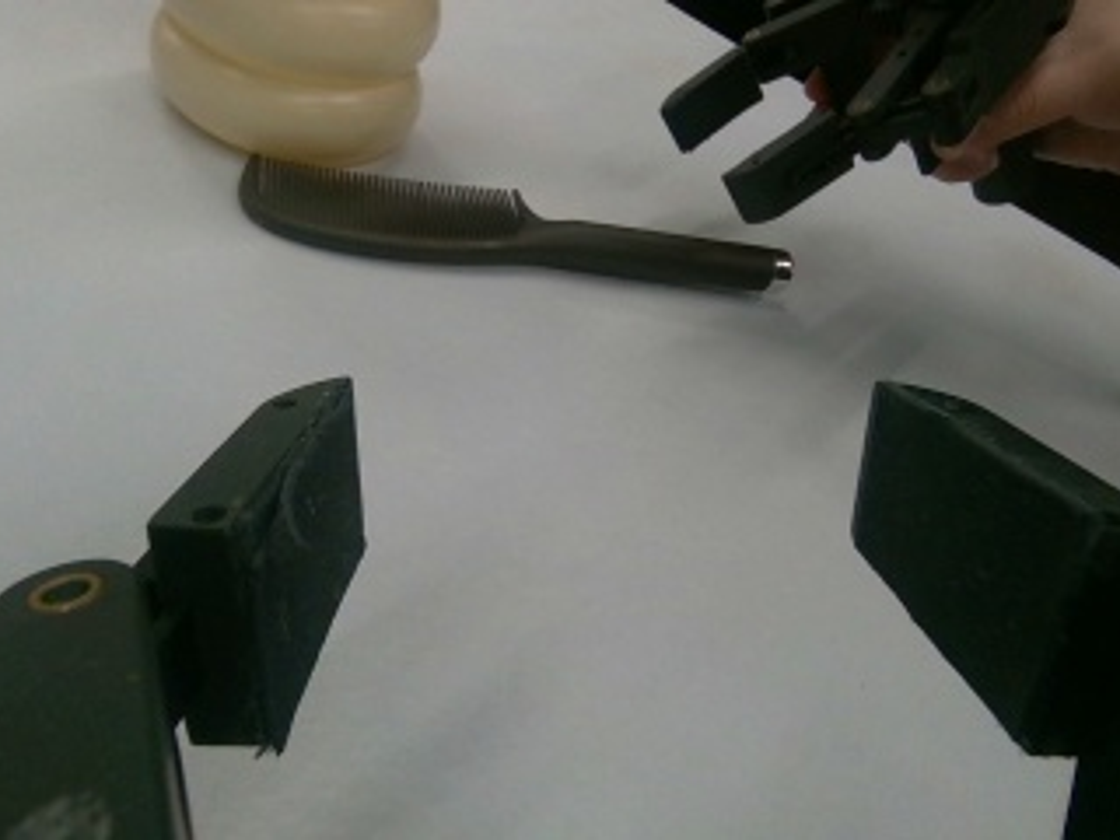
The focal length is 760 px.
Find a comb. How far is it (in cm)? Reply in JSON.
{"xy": [491, 229], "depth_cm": 28.6}
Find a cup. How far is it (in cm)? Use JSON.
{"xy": [299, 71], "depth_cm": 26.1}
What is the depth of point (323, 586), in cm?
8.8
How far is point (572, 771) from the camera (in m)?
0.165
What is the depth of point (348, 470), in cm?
9.7
